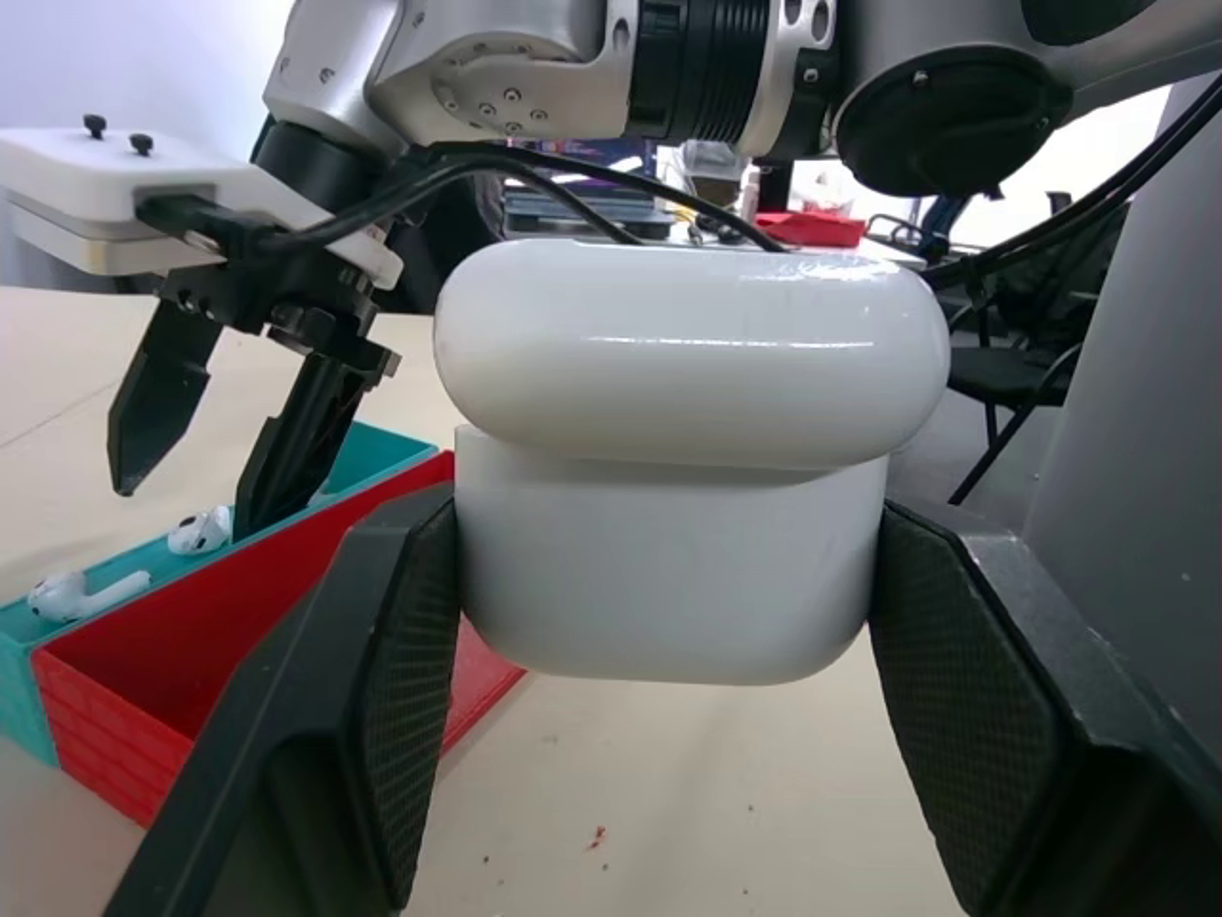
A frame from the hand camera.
### Can the camera see the white case right now? Write 1 for yes and 0 for no.
1

